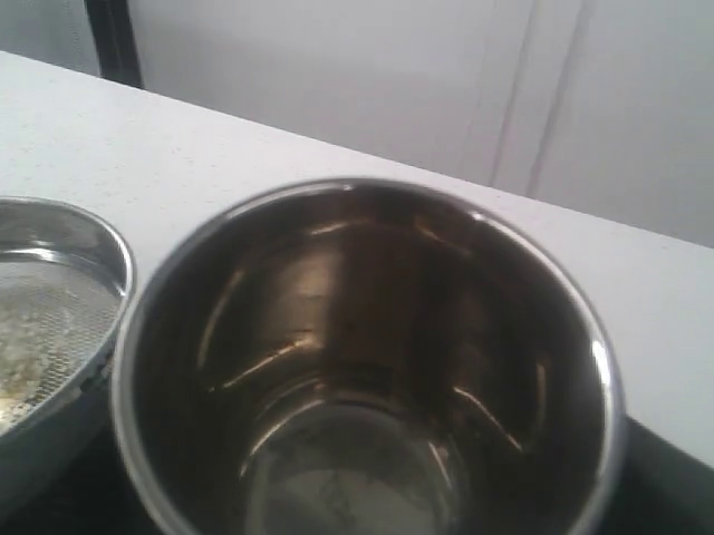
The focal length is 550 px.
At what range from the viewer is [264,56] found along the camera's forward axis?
1111mm

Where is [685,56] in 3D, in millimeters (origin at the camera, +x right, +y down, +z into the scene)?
(449, -257, 756)

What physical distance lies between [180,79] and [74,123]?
730 mm

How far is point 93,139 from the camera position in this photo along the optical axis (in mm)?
556

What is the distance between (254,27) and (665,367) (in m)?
0.974

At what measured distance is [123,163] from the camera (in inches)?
20.47

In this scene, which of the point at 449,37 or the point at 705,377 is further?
the point at 449,37

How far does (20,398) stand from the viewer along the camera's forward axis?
0.303m

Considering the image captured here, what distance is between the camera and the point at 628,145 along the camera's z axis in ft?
2.814

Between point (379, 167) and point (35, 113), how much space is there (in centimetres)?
38.3

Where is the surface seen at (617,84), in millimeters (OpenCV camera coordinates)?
(386, -237, 819)

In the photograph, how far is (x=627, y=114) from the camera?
0.834 m

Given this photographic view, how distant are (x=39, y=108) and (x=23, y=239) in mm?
298

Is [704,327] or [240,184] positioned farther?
[240,184]

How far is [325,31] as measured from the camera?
3.326ft

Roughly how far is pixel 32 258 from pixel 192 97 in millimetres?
971

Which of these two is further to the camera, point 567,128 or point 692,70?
point 567,128

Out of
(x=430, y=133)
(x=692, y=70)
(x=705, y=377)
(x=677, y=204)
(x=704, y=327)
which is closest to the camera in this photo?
(x=705, y=377)

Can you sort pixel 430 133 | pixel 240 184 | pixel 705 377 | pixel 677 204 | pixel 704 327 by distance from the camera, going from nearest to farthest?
pixel 705 377, pixel 704 327, pixel 240 184, pixel 677 204, pixel 430 133

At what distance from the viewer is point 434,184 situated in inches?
20.17

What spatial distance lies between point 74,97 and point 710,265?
2.162 ft

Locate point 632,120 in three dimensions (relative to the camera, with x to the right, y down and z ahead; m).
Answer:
(0.415, -0.187, 0.835)

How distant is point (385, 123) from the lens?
1.050 meters
